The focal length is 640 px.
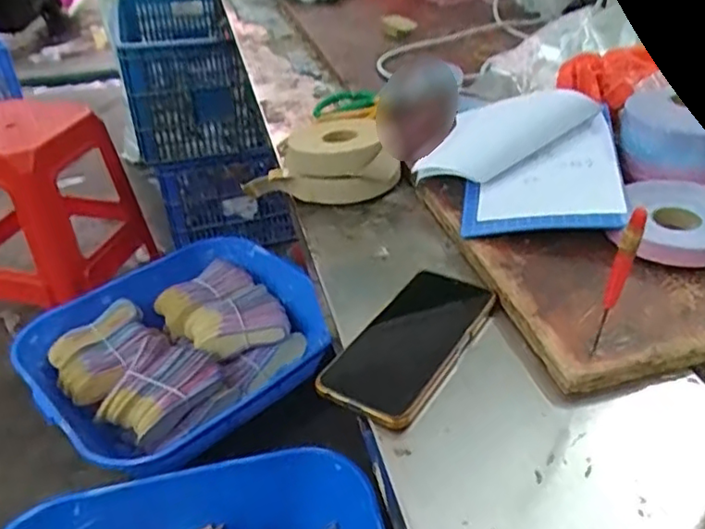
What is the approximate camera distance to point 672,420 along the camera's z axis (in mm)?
428

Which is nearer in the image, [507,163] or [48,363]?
[507,163]

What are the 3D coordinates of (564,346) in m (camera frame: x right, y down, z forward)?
(0.154, 0.059, 0.462)

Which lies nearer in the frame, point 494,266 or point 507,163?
point 494,266

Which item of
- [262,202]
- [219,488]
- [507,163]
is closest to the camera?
[507,163]

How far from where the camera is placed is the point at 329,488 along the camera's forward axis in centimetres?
106.5

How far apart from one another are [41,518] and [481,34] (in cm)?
105.9

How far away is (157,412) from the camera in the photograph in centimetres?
123.9

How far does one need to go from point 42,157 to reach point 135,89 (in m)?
0.286

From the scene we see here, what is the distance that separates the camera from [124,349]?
137.3 centimetres

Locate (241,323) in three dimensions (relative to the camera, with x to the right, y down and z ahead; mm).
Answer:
(-255, 134, 1455)

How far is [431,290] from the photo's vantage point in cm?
54.1

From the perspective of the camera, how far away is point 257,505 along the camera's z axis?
1063mm

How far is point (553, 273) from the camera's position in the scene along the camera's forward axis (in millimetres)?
529

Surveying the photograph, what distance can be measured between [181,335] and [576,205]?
1.087m

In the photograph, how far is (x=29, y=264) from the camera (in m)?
1.751

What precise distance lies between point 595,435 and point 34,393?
1.121 meters

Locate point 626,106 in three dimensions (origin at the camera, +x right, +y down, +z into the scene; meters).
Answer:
(0.271, -0.156, 0.630)

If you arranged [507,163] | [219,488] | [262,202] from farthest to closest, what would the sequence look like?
[262,202] > [219,488] > [507,163]

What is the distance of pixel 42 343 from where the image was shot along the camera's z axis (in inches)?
54.13

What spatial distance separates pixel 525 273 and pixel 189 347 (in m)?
0.998

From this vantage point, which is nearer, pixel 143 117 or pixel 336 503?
pixel 336 503

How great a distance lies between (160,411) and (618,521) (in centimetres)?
103.3
